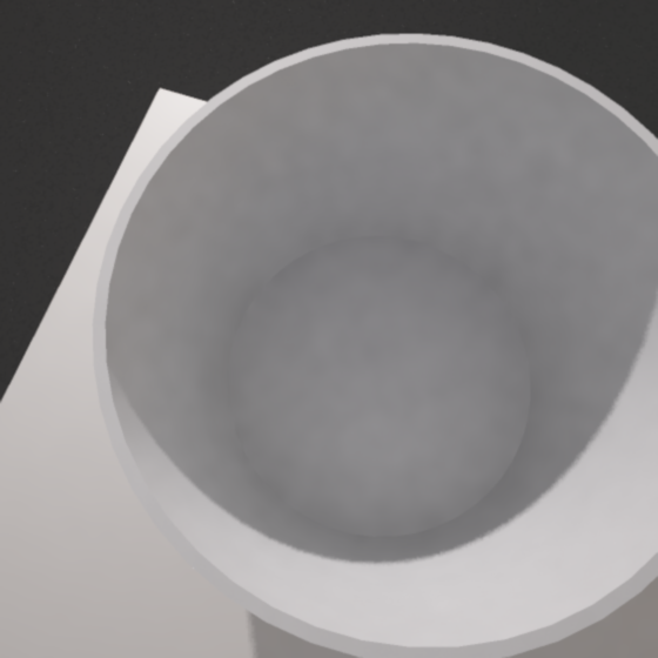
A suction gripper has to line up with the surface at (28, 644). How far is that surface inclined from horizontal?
approx. 0 degrees
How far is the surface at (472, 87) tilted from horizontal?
approx. 90 degrees
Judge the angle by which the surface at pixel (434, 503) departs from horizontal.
approx. 0 degrees
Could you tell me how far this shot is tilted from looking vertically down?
approx. 15 degrees
